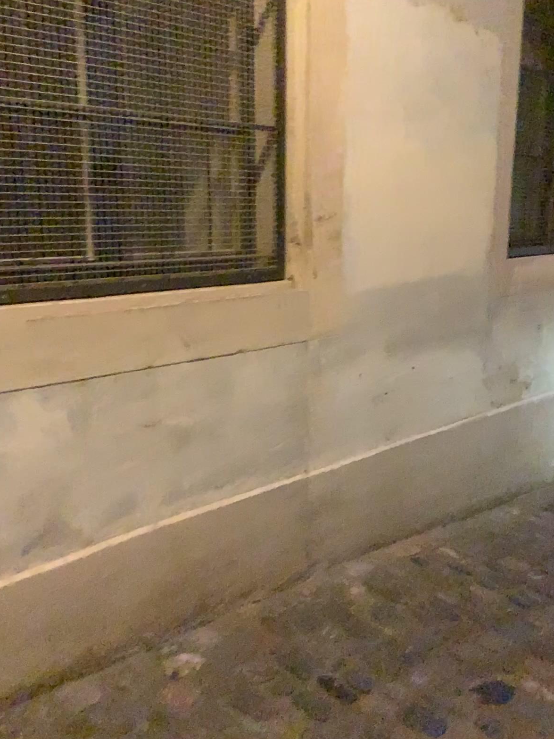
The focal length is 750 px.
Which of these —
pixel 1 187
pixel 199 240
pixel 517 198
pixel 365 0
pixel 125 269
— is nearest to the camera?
pixel 1 187

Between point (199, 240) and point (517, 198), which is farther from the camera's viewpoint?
point (517, 198)

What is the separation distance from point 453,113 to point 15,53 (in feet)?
5.32

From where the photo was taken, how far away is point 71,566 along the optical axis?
6.04 ft

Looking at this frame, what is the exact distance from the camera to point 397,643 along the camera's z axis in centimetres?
212

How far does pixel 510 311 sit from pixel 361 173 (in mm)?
1178

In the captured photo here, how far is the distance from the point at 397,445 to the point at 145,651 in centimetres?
118

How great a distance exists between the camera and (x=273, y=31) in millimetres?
2169

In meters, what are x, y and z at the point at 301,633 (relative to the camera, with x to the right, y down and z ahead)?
(0.07, 0.75, 2.14)

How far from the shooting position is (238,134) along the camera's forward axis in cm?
216

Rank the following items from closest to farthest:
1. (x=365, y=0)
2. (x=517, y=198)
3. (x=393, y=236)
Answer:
(x=365, y=0) → (x=393, y=236) → (x=517, y=198)

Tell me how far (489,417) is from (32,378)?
2.09 m

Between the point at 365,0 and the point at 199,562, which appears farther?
the point at 365,0

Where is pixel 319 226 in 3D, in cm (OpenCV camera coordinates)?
(13, -44, 229)

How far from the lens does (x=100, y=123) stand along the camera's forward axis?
1.86 metres

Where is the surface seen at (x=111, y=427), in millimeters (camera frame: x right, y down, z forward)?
(-415, 146, 1874)

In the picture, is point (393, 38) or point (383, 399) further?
point (383, 399)

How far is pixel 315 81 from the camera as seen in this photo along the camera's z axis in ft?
7.19

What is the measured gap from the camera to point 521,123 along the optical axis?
3.28m

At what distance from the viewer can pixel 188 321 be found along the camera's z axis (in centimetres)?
199

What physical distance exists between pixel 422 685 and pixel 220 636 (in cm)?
56

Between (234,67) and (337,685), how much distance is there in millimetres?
1683

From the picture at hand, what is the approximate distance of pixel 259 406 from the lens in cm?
223
